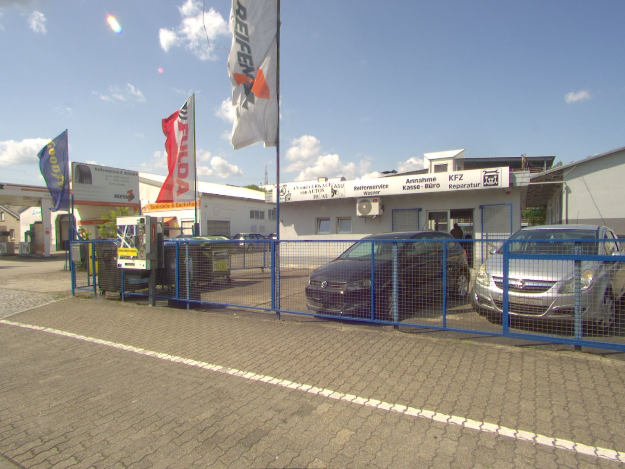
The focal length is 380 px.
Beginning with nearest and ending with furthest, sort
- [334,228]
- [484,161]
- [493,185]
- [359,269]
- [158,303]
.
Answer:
[359,269] → [158,303] → [493,185] → [334,228] → [484,161]

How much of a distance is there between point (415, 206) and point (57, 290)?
11.9 metres

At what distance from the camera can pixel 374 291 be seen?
5.46 metres

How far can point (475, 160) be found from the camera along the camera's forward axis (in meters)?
73.0

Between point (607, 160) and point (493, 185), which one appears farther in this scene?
point (607, 160)

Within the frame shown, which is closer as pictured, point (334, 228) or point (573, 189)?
point (334, 228)

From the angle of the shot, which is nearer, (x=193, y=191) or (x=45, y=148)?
(x=193, y=191)

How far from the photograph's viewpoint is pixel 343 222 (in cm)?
1617

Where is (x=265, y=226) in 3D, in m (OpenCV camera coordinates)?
(-4.62, -0.71, 37.29)

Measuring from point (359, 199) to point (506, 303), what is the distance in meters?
10.5

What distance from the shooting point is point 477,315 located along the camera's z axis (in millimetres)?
6540

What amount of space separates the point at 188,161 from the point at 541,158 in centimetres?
7084

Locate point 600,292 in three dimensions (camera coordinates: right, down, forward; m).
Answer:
(3.50, 0.68, 4.87)

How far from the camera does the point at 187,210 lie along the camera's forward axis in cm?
3042

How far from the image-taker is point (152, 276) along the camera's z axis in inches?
311

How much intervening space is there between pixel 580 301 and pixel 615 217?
2851 cm

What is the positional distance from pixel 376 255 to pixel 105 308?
545cm

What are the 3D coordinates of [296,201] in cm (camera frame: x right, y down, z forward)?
(-70, -133, 1619)

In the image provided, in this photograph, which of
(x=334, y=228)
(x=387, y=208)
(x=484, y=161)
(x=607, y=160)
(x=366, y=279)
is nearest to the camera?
(x=366, y=279)

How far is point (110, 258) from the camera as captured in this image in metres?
8.48

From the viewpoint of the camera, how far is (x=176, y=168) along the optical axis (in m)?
12.8

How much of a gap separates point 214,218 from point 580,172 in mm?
27280

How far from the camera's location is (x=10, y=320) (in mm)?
6600
